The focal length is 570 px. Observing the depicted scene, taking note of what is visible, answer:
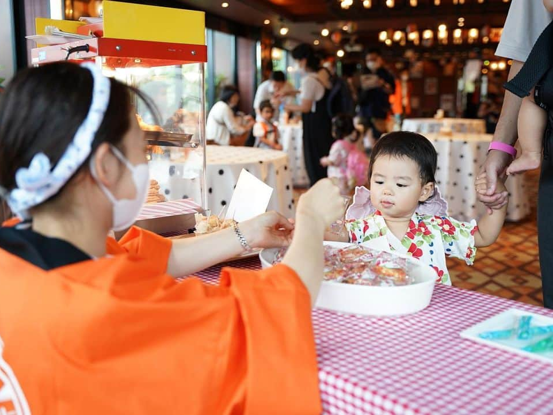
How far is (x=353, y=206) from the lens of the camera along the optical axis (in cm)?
221

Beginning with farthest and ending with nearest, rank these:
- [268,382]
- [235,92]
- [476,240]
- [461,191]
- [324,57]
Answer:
1. [324,57]
2. [235,92]
3. [461,191]
4. [476,240]
5. [268,382]

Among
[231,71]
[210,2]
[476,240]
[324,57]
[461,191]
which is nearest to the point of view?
[476,240]

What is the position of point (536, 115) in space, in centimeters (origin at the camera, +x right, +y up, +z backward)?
(79, 28, -173)

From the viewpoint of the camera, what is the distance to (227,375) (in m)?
0.99

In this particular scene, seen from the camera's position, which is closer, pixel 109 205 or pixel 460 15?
pixel 109 205

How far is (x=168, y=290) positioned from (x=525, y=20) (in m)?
1.58

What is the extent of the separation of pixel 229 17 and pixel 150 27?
38.1 feet

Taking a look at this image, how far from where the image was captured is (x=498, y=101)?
57.7ft

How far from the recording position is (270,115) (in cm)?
785

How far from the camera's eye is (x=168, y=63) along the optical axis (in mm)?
2479

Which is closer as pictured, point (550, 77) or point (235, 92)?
point (550, 77)

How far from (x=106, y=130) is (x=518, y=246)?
519cm

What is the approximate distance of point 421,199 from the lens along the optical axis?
77.5 inches

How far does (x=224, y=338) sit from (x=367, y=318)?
379 millimetres

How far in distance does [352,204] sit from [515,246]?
12.3 ft

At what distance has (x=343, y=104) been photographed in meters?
7.60

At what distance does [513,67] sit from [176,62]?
4.40ft

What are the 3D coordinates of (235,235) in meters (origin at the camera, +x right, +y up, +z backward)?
(-0.11, -0.07, -1.48)

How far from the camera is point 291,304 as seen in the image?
1.00 meters

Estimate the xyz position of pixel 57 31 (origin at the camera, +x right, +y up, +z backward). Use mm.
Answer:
(-836, 672, -2198)

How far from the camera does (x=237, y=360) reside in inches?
39.2

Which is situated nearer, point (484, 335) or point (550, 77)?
point (484, 335)
